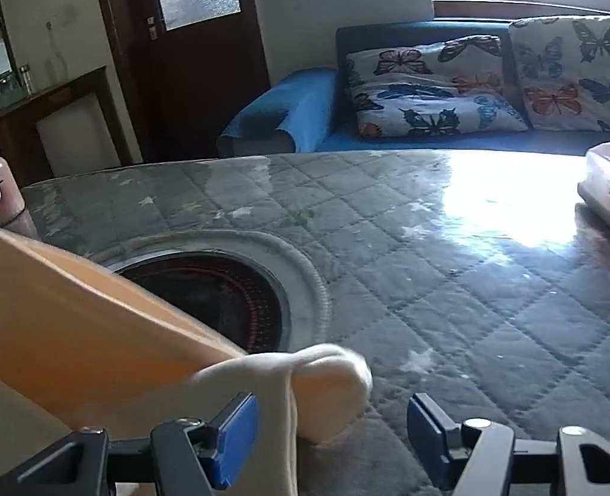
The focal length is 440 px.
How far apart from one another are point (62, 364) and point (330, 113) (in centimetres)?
151.0

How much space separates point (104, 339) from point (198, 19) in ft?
8.105

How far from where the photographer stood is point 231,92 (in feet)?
7.371

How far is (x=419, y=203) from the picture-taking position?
401mm

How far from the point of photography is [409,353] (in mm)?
253

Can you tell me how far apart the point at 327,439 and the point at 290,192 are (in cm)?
30.4

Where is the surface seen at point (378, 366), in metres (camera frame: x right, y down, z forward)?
(0.042, 0.068, 0.249)

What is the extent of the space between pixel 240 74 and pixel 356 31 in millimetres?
733

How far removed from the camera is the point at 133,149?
7.939ft

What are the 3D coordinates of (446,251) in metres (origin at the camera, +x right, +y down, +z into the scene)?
(0.109, 0.002, 0.332)

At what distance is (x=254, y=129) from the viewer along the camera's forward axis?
1254 mm

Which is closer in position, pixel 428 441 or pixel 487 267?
pixel 428 441

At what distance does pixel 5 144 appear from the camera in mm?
1655

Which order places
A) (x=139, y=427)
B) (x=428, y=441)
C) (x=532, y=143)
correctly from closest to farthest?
(x=428, y=441)
(x=139, y=427)
(x=532, y=143)

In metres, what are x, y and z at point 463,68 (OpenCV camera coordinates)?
(0.588, -0.696, 1.518)

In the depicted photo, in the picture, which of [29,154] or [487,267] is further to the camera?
[29,154]

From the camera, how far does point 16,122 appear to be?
5.557 feet

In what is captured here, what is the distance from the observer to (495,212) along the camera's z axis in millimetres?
368

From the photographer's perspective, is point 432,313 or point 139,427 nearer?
point 139,427

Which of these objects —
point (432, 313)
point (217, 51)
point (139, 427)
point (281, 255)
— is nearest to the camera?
point (139, 427)

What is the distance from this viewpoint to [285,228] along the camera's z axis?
403mm

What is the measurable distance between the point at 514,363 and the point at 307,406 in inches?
5.08

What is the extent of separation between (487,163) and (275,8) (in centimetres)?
171.4
